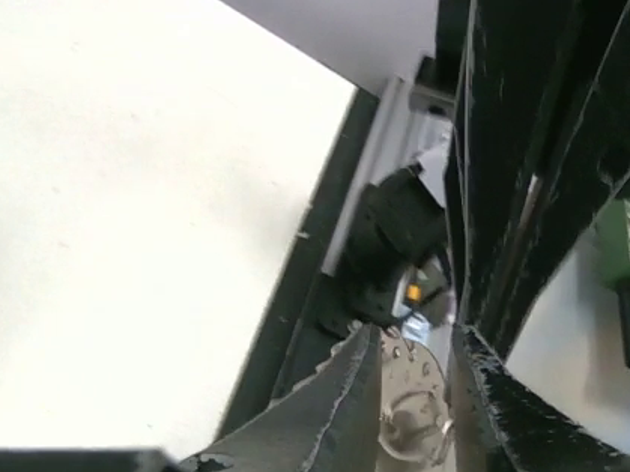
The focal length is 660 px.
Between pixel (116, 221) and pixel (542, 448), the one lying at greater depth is pixel (116, 221).
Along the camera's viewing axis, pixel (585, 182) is 5.7 inches out.
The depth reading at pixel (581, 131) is 5.5 inches.
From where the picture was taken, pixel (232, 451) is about 3.2 inches away.
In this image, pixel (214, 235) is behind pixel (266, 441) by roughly 21.0 inches.
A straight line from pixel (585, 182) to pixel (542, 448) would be 3.5 inches long.
